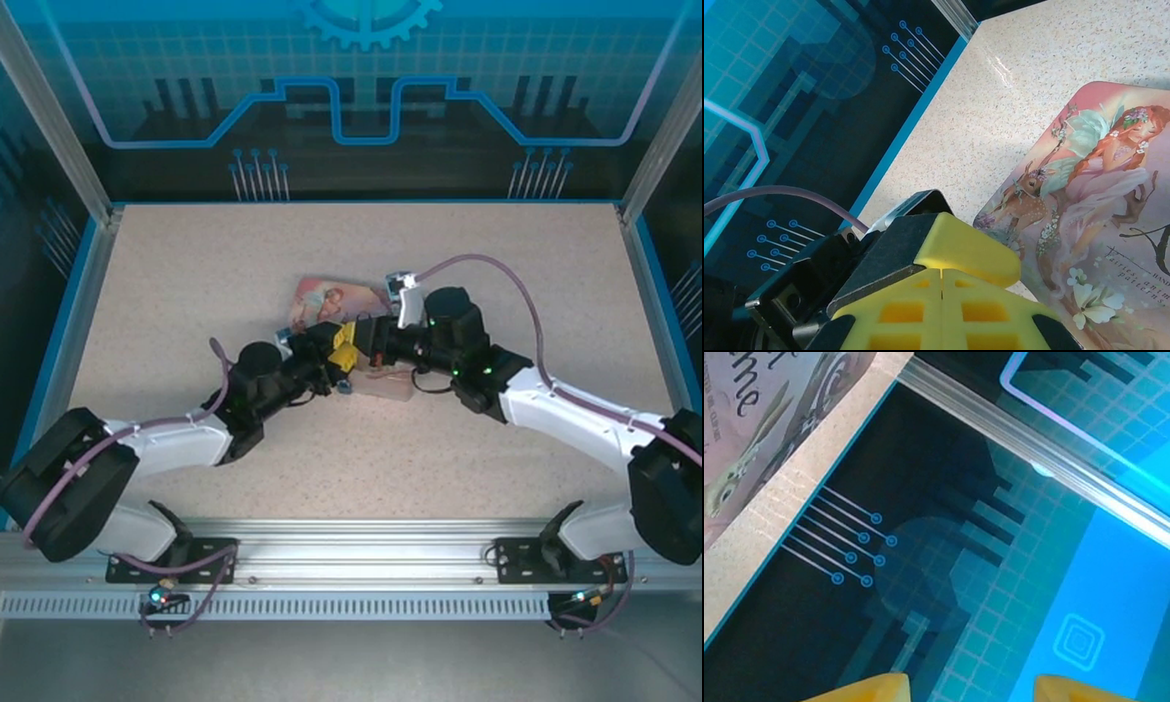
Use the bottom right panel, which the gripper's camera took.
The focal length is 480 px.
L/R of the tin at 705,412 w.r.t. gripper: Left.
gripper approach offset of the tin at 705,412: 0.062 m.
